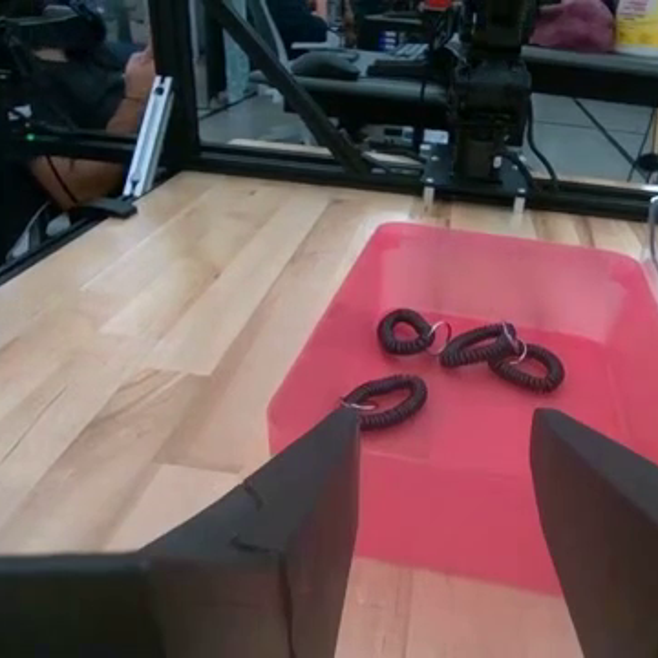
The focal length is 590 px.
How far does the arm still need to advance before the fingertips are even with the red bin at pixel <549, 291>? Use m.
0.329 m.
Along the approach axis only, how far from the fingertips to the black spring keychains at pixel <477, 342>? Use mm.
Roughly 285 mm ahead of the tips.
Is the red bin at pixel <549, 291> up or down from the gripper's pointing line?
In the end effector's frame, pointing straight at the red bin at pixel <549, 291> requires the gripper to move down.
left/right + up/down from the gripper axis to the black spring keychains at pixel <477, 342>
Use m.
In gripper coordinates, pointing the fingers straight at the black spring keychains at pixel <477, 342> calls for a shift of 0.045 m right and 0.095 m down.
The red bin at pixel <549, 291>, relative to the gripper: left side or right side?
That's right.
